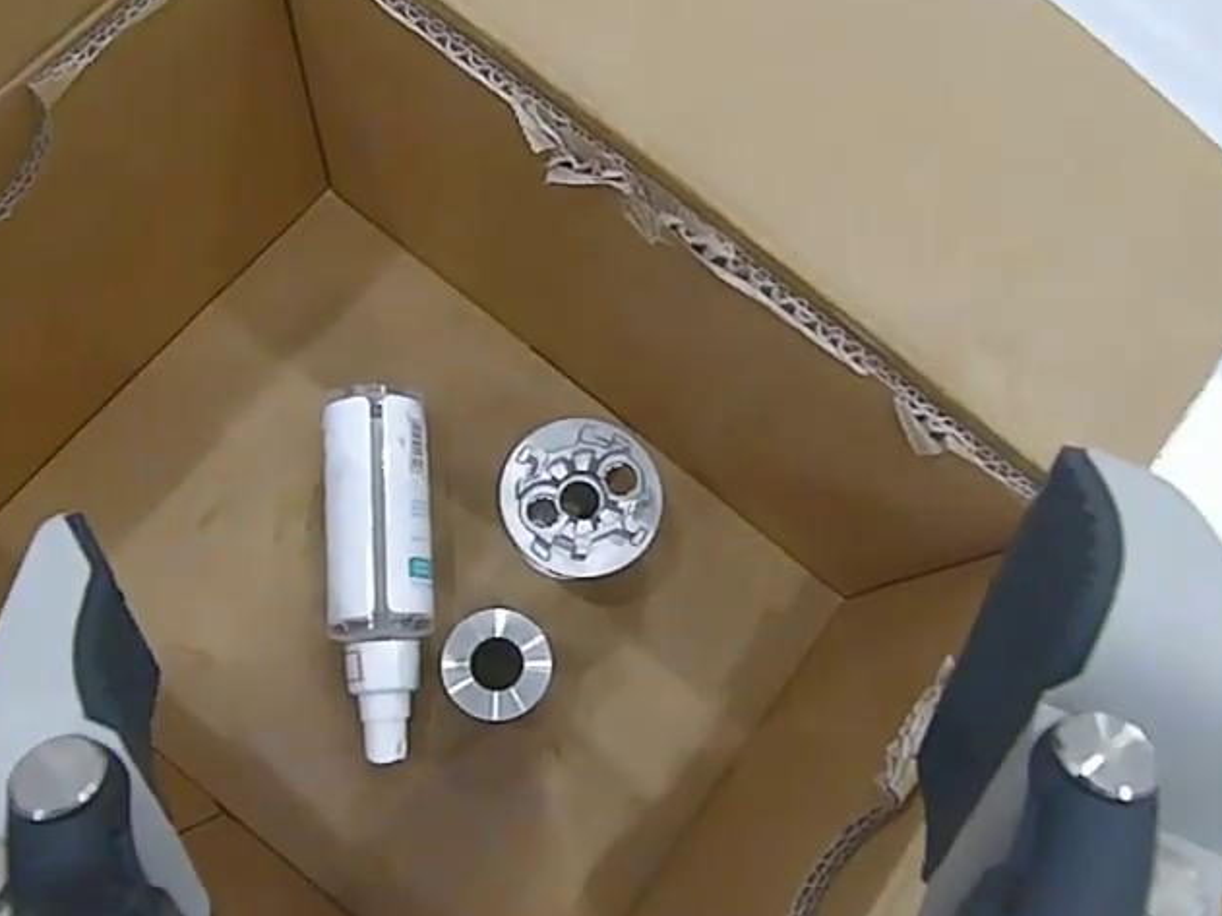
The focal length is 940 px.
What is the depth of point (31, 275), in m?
0.301
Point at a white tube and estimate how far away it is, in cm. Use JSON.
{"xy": [374, 454], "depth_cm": 35.7}
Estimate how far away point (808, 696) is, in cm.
35.4
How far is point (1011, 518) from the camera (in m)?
0.269
